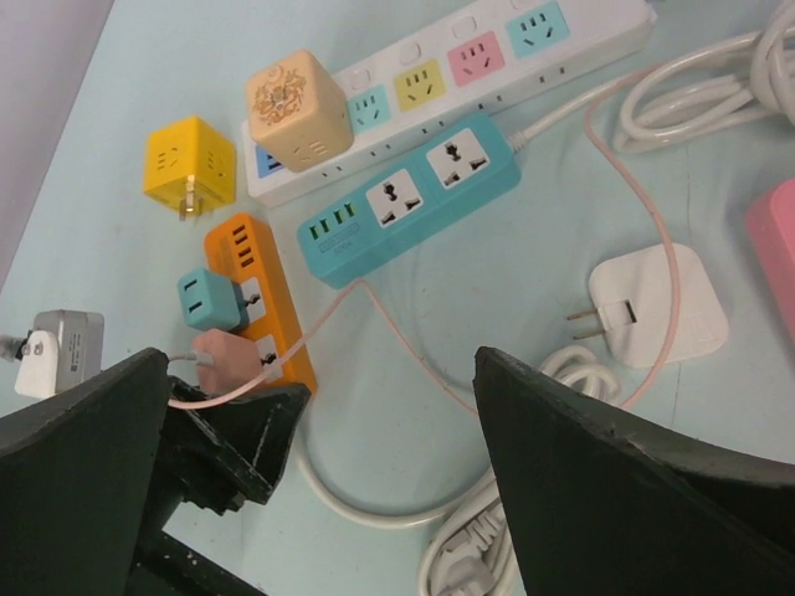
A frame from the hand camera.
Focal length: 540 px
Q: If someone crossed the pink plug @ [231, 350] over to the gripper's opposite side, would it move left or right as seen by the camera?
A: right
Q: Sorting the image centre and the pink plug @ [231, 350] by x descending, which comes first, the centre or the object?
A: the centre
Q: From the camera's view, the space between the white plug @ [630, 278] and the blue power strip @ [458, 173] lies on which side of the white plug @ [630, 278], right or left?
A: left
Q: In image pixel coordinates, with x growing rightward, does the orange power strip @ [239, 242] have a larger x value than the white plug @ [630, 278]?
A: no
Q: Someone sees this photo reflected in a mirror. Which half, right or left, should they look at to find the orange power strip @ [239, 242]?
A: right
